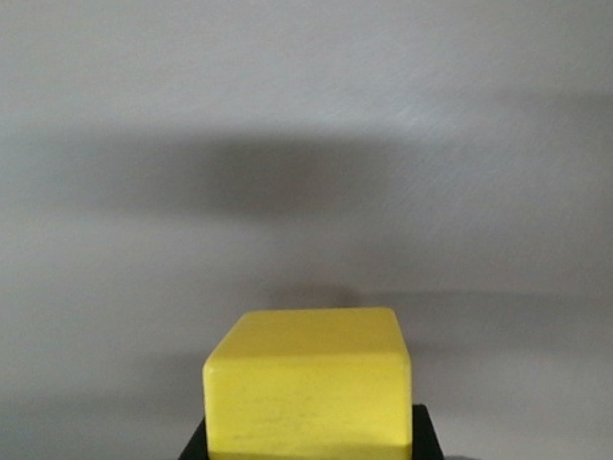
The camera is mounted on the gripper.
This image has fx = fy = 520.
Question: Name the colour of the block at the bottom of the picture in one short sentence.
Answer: The block is yellow.

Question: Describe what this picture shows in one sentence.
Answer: A plain yellow block sits between dark gripper fingers at the bottom of the view, in front of a smooth grey surface with blurry shadows or reflections.

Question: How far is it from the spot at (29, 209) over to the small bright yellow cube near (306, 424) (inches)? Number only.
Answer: 5.7

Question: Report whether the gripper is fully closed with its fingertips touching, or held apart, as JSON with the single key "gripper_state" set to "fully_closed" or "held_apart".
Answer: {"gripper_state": "held_apart"}

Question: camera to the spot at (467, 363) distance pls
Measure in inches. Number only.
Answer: 8.0

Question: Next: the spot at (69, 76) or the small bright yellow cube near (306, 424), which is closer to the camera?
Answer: small bright yellow cube near (306, 424)

